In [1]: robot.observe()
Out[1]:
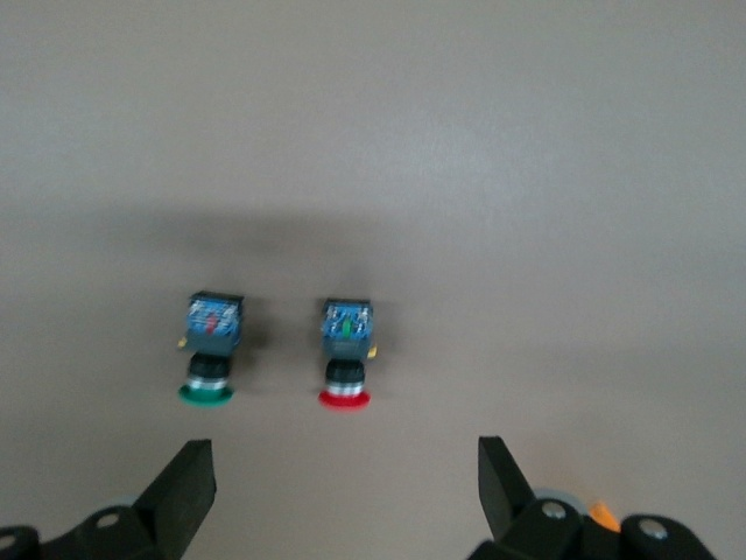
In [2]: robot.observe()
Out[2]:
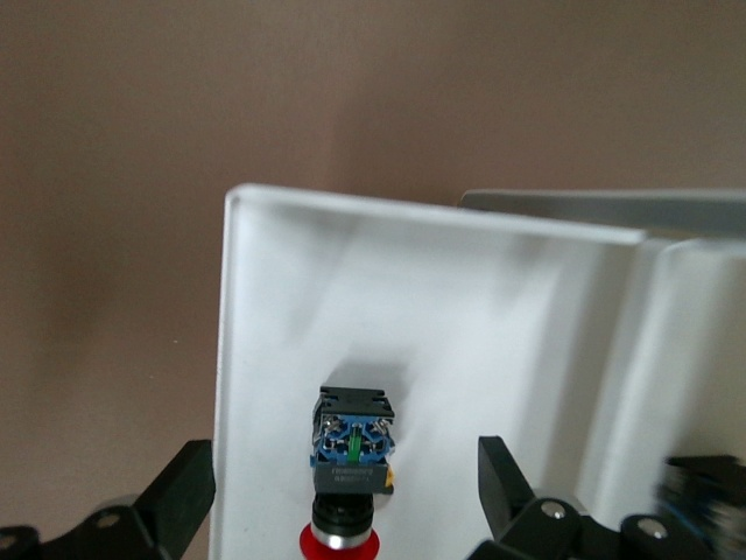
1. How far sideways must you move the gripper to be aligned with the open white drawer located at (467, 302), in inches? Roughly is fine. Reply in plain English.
Best guess: 2 inches right.
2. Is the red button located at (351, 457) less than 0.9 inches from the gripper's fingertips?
nope
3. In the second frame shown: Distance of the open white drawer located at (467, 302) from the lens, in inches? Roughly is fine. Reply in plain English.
About 9 inches from the camera.
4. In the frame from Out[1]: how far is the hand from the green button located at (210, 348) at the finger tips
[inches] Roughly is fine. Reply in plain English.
About 8 inches from the green button located at (210, 348).
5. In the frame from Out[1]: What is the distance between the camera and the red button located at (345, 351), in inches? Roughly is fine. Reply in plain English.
It's about 13 inches away.
